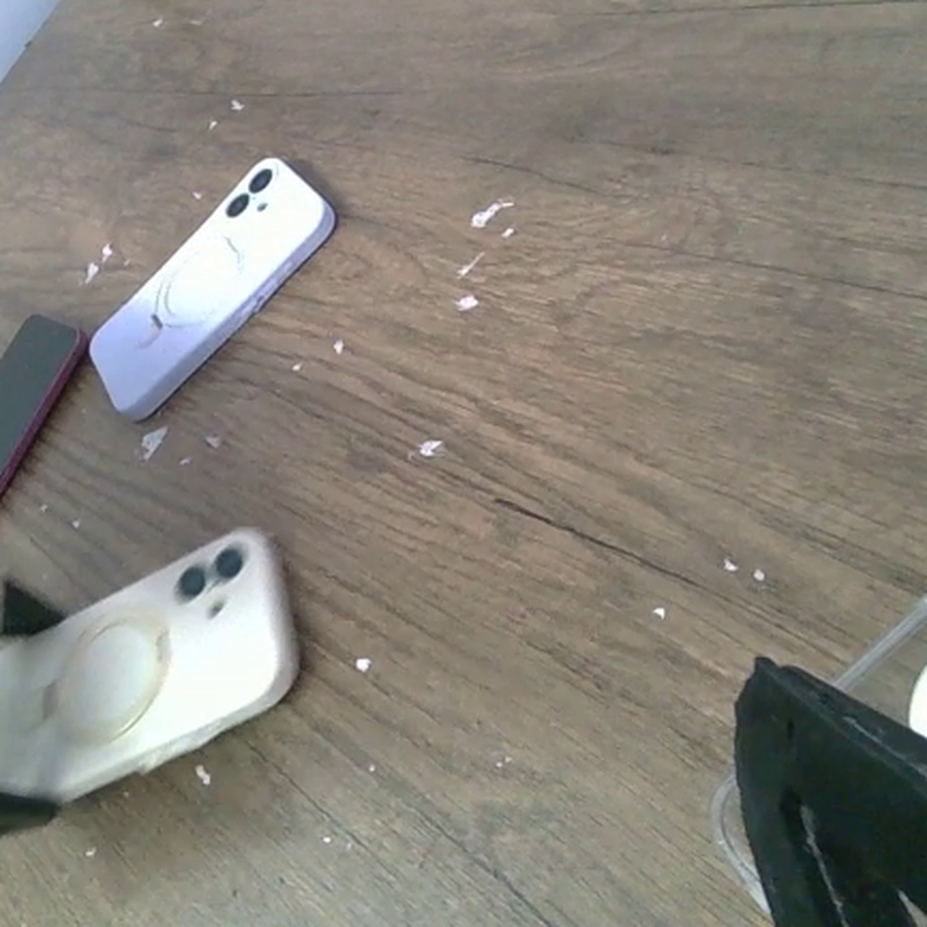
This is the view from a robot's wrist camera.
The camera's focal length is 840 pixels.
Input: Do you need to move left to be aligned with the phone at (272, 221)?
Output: Yes.
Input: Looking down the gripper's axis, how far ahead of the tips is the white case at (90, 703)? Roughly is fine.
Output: 17 cm.
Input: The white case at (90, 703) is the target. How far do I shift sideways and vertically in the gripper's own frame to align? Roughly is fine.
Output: Left: 10 cm, then down: 17 cm.
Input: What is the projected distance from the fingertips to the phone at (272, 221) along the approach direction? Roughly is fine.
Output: 36 cm.
